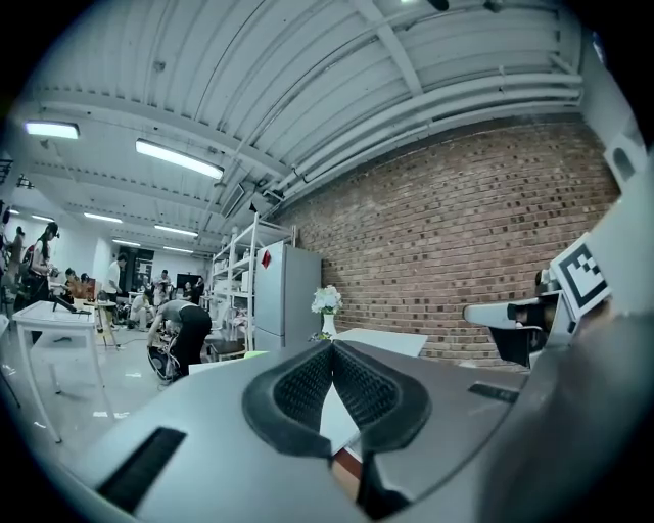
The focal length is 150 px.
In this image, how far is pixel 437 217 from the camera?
1074 millimetres

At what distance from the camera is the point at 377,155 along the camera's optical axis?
1.502m

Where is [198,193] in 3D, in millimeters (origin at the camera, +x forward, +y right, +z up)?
(2438, -2653, 1398)

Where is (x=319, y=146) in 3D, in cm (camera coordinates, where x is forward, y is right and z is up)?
(177.5, -13.3, 154.2)

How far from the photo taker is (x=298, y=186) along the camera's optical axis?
6.473ft

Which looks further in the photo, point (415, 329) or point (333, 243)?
point (333, 243)

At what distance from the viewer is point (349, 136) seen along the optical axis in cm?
125.5

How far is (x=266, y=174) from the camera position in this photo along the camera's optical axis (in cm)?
221.7

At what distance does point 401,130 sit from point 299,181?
1367 millimetres

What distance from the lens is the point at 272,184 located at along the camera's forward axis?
2126mm

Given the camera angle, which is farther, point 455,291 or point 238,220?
point 238,220

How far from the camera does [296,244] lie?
2212 mm

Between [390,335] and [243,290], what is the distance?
176.6cm

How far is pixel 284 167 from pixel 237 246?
1573 millimetres

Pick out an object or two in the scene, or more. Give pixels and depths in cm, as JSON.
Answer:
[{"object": "grey fridge", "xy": [286, 297], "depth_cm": 133.0}]

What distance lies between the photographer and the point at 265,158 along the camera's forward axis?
5.935 feet

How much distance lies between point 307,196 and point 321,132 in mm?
920

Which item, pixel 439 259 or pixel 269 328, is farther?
pixel 269 328
